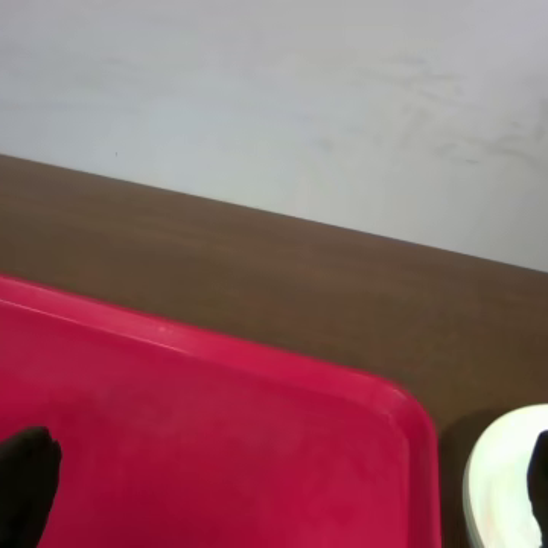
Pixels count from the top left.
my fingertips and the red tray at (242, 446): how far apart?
About 220 mm straight-line.

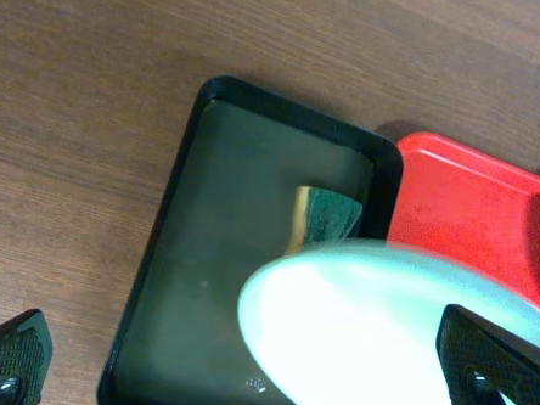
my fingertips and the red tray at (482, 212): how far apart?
About 393 mm straight-line.

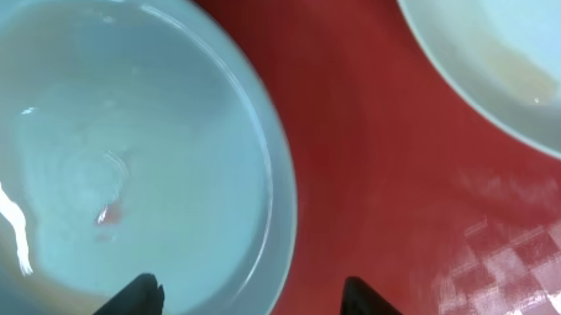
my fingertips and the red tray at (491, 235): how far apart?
About 108 mm straight-line.

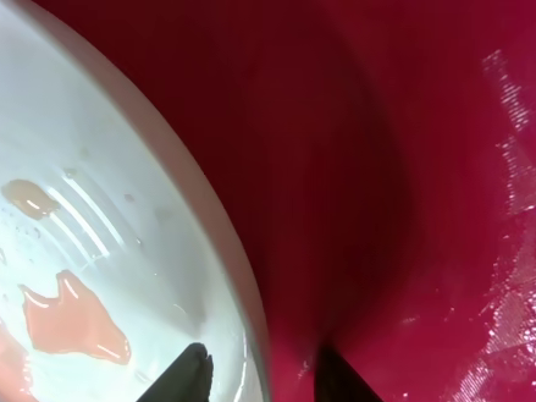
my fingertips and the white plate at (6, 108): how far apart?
About 92 mm straight-line.

